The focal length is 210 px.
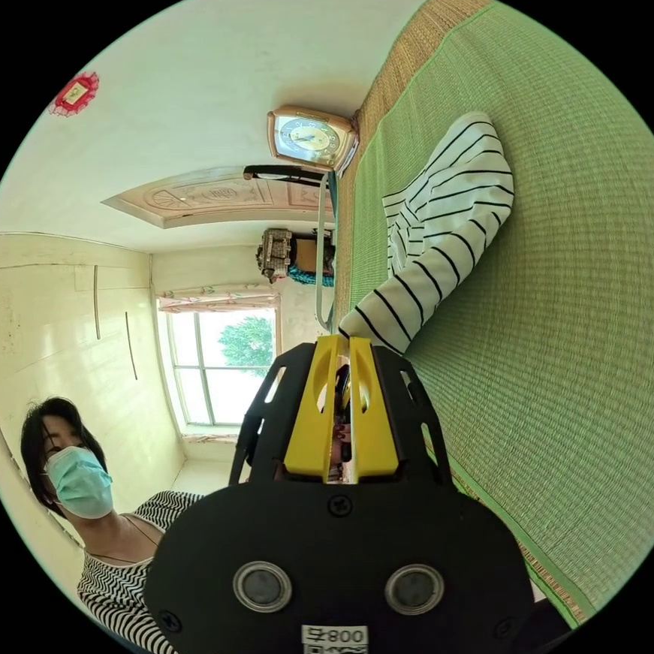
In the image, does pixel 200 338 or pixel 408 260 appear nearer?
pixel 408 260

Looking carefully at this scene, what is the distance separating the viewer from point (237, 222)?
6.430ft

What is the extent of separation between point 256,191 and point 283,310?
74.33 inches

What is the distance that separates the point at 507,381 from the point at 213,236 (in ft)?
9.767

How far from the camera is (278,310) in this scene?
311.3cm

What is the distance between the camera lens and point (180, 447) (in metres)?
3.285

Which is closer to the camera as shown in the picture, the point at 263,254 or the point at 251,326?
the point at 263,254

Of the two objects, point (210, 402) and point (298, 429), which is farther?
point (210, 402)

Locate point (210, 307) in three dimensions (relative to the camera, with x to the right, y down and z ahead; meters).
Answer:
(-1.756, -0.317, 2.917)

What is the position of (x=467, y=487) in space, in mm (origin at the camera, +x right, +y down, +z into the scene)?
(171, 195, 172)

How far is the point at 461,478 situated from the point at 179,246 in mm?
3573

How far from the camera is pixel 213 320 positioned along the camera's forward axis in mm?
3143

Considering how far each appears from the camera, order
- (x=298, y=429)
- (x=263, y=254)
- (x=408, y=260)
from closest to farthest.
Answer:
(x=298, y=429) → (x=408, y=260) → (x=263, y=254)

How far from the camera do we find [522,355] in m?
0.145

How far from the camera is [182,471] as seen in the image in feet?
9.924

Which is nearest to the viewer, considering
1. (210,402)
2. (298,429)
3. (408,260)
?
(298,429)

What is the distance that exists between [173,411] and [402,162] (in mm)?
4622

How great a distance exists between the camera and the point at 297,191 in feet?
4.952

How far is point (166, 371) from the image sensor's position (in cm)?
309.8

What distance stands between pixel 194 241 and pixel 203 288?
2.345 feet

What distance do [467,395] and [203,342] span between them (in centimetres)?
377.9

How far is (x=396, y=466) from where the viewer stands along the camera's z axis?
0.180ft

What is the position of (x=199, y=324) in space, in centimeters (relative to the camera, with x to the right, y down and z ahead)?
(-211.2, -7.0, 313.7)
